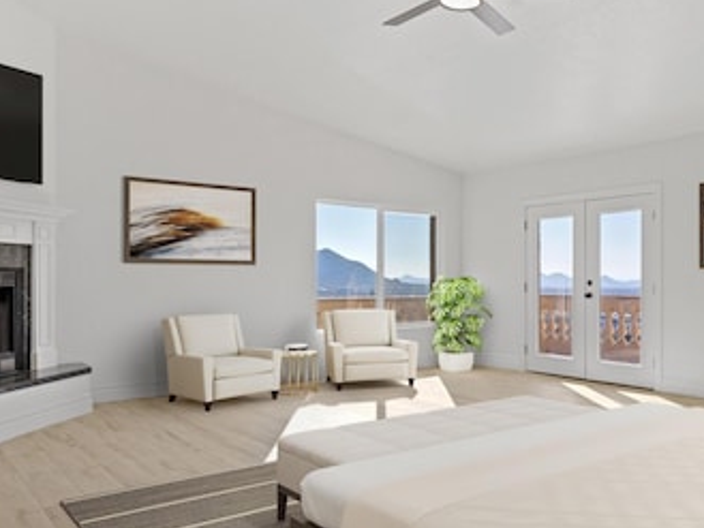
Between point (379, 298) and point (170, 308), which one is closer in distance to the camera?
point (170, 308)

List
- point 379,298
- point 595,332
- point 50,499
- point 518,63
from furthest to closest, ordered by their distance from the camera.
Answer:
1. point 379,298
2. point 595,332
3. point 518,63
4. point 50,499

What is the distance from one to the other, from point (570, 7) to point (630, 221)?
2.80 meters

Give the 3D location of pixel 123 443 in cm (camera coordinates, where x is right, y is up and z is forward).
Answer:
(-143, -116, 469)

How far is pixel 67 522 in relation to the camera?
3.23 metres

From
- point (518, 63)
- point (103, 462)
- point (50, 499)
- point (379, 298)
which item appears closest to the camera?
point (50, 499)

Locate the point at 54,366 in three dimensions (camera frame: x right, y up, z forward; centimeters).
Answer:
(-225, -80, 578)

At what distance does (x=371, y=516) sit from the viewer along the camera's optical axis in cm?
186

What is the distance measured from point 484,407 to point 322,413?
237cm

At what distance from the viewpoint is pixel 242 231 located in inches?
273

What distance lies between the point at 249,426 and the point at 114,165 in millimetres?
2720

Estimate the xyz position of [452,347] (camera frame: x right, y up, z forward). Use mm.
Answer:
(1163, -949, 7582)

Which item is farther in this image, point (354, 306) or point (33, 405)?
point (354, 306)

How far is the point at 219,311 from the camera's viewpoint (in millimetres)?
6829

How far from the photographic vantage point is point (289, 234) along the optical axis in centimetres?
720

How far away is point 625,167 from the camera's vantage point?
624 cm

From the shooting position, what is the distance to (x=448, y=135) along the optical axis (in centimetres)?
692

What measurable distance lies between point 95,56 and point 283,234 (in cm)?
225

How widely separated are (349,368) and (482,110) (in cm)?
271

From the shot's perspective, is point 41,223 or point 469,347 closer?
point 41,223

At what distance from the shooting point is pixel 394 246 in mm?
7938

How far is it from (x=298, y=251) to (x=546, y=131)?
2.83 m

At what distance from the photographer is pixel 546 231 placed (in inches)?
283
